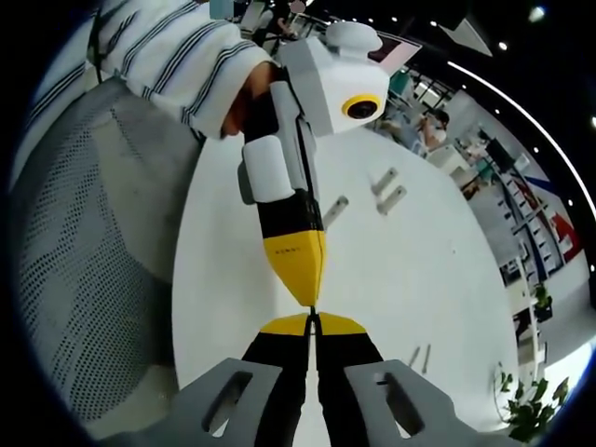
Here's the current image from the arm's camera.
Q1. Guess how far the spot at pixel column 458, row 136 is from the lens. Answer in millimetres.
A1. 3487mm.

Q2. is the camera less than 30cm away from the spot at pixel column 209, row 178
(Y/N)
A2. Y.

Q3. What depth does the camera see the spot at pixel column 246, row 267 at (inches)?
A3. 7.7in.

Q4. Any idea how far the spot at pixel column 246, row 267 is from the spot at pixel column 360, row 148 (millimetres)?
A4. 432mm.

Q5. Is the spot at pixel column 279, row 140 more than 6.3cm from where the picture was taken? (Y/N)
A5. Y.

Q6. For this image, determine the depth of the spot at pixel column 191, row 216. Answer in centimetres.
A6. 19.6cm.

